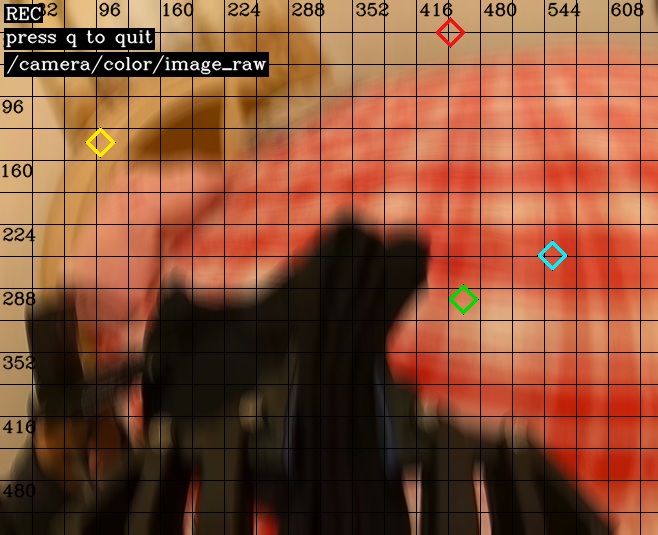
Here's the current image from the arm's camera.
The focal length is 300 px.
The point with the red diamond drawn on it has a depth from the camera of 53 inches.
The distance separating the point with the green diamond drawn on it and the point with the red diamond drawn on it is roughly 76 inches.
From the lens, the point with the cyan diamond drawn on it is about 9 inches away.
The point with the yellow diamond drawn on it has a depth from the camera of 30 inches.
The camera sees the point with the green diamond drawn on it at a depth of 10 inches.
